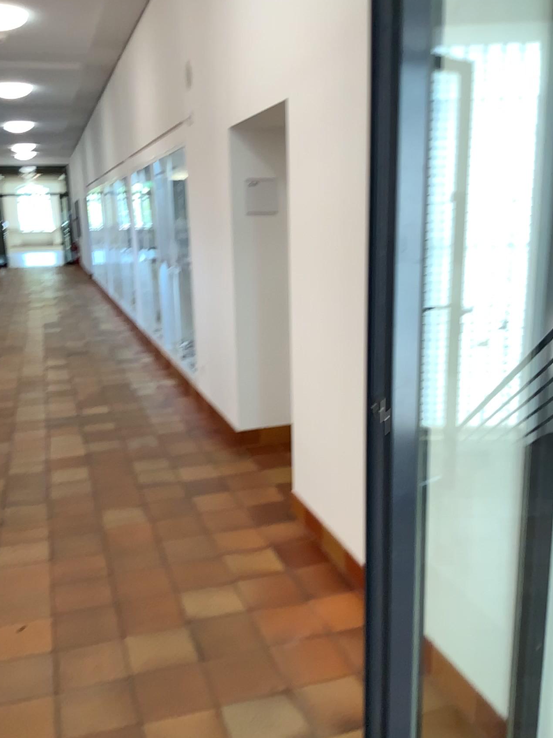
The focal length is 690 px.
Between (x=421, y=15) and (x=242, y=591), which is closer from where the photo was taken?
(x=421, y=15)

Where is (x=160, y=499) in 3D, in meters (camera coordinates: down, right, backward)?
(0.76, -0.67, -4.02)

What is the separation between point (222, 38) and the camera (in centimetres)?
411

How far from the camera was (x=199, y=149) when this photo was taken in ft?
15.3

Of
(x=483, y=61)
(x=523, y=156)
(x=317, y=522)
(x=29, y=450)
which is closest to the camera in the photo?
(x=523, y=156)

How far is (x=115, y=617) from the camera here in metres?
2.84

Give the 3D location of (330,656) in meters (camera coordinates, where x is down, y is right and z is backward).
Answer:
(1.07, 0.20, -2.59)

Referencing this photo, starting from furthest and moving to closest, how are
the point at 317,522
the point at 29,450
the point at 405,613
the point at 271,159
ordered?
the point at 29,450 → the point at 271,159 → the point at 317,522 → the point at 405,613

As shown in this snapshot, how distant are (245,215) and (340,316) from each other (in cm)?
181

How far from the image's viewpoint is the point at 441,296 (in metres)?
2.04

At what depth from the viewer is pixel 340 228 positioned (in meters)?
2.88

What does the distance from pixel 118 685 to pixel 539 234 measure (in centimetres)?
200

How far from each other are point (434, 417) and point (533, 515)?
0.57m

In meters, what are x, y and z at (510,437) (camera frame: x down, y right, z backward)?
(0.18, 0.60, -1.80)

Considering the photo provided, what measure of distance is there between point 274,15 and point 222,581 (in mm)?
2634

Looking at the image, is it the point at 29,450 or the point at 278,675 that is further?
the point at 29,450

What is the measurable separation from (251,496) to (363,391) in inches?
102

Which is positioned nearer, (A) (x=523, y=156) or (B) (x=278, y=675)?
(A) (x=523, y=156)

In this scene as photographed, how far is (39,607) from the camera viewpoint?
2916 millimetres

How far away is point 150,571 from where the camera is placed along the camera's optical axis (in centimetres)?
321

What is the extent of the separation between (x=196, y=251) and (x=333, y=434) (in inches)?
90.6

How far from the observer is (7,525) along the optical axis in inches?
146

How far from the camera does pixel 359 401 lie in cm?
276
